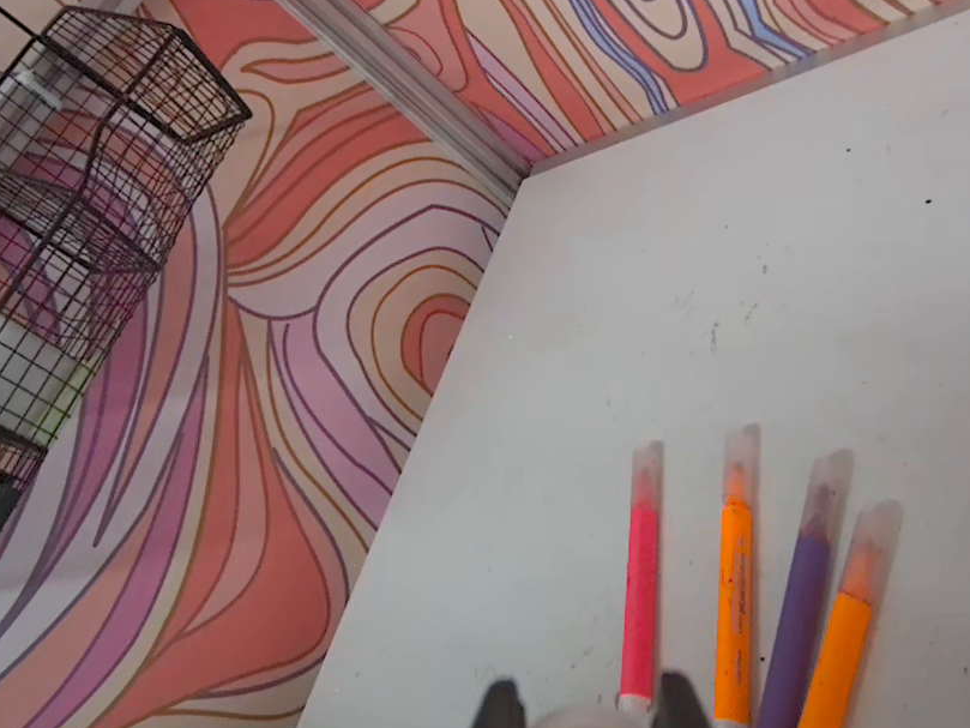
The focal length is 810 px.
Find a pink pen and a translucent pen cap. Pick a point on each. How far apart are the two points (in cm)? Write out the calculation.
Pink pen: pixel (642, 591), depth ≈ 42.4 cm
Translucent pen cap: pixel (881, 522), depth ≈ 36.0 cm
Difference across the image ≈ 11.5 cm
Depth difference = 42.4 - 36.0 = 6.4 cm
Distance = sqrt(difference across the image^2 + depth difference^2) = sqrt(11.5^2 + 6.4^2) = 13.2 cm
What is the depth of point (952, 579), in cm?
32.9
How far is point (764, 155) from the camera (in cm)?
57.0
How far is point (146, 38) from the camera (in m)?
0.63
